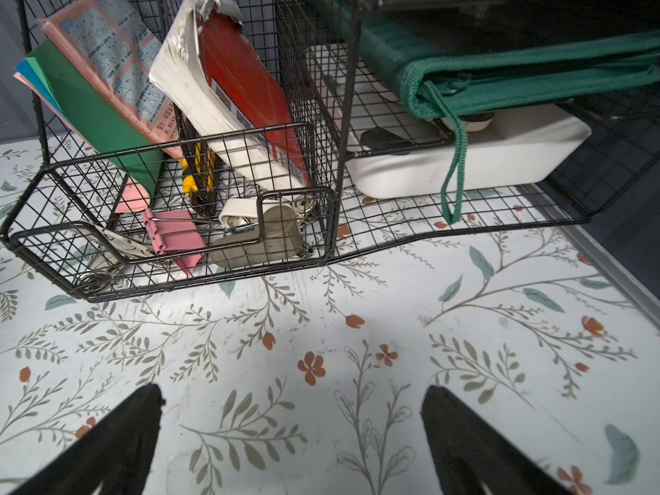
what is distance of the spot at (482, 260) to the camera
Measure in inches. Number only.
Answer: 8.9
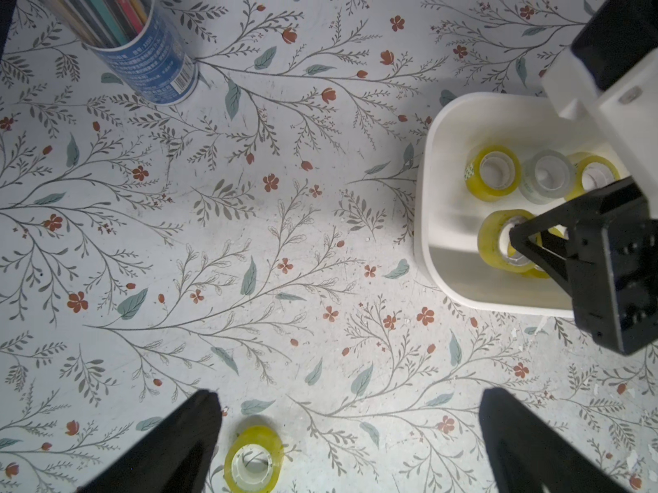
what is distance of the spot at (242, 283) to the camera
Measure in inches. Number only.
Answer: 10.8
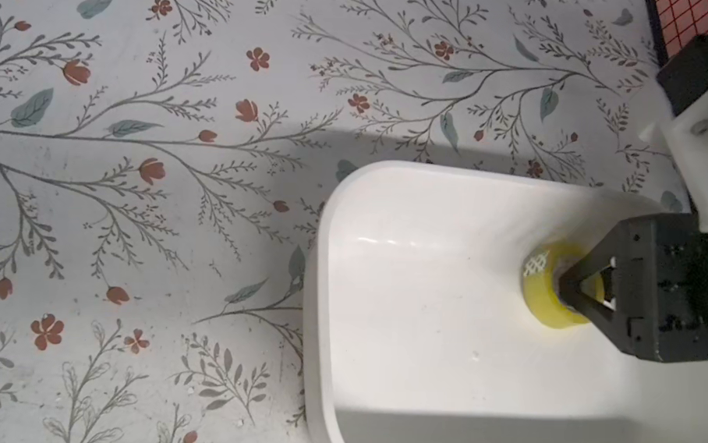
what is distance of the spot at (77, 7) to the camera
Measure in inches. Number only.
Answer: 12.7
